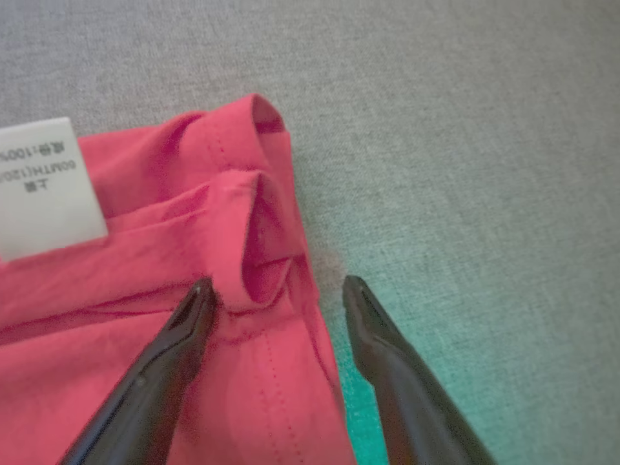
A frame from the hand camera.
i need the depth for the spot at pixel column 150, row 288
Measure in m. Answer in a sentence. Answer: From the viewpoint of this photo, the spot at pixel column 150, row 288 is 0.096 m away.
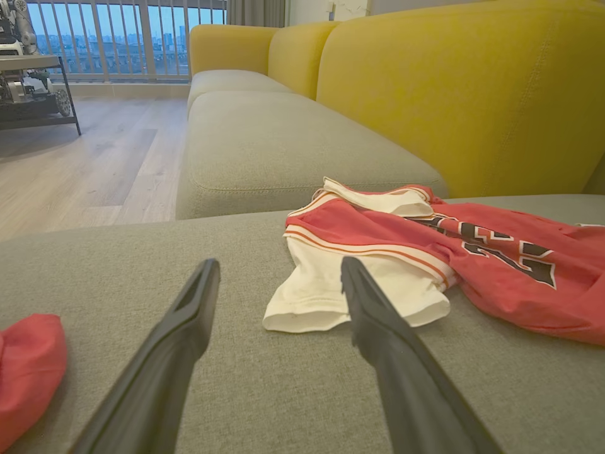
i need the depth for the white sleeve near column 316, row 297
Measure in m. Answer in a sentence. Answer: From the viewpoint of this photo, the white sleeve near column 316, row 297 is 0.227 m away.
